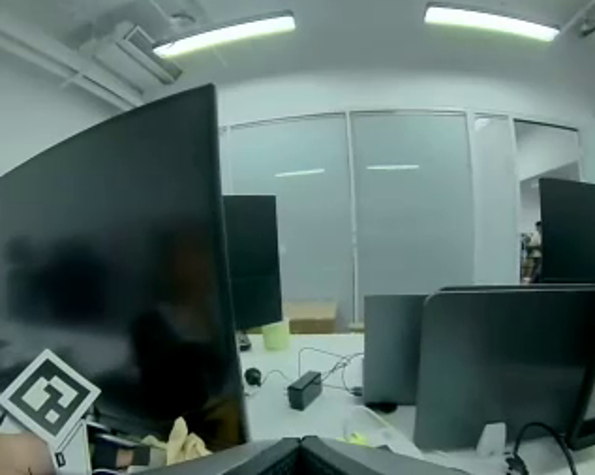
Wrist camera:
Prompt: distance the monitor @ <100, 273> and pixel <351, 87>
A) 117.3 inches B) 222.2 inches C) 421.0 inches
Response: A

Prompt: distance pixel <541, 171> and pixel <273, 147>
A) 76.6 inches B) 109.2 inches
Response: B

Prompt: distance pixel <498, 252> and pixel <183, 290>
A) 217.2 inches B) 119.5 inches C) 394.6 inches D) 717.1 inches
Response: B

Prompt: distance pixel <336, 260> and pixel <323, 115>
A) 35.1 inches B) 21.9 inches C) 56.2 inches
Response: C

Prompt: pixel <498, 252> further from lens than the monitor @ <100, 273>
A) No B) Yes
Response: B

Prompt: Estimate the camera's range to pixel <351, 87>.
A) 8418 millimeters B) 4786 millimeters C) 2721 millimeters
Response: C

